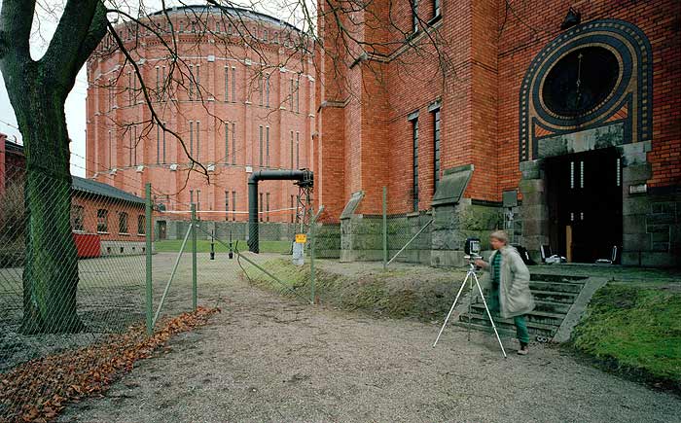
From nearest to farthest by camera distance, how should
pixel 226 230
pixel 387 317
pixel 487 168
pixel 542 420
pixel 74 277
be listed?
1. pixel 542 420
2. pixel 74 277
3. pixel 387 317
4. pixel 487 168
5. pixel 226 230

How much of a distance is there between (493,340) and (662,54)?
6861mm

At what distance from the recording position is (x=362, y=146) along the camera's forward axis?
46.3ft

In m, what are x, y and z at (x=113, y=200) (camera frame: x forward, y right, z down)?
(23.11, -13.77, -0.65)

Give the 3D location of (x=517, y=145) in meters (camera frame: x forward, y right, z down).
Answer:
(10.21, 4.73, -1.77)

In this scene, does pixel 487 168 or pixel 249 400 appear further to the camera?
pixel 487 168

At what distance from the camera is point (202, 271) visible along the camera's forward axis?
15344 millimetres

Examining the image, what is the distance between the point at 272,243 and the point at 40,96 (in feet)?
103

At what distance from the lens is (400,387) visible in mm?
3840

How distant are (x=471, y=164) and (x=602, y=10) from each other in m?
4.36

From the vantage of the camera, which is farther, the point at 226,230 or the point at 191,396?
the point at 226,230

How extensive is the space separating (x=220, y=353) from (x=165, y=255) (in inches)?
909

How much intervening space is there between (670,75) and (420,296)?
6.58m

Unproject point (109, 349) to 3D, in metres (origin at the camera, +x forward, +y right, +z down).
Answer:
(4.91, -2.97, 1.78)

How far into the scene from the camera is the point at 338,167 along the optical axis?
16.8 meters

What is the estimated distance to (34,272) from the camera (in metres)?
5.35

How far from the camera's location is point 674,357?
13.6ft

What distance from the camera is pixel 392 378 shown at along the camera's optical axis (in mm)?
4078

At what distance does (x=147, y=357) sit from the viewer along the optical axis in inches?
190

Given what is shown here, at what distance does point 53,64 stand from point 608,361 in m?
8.34

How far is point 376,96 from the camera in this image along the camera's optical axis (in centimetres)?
1448

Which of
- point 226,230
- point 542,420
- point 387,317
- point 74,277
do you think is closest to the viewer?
point 542,420

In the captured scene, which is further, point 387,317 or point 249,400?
point 387,317
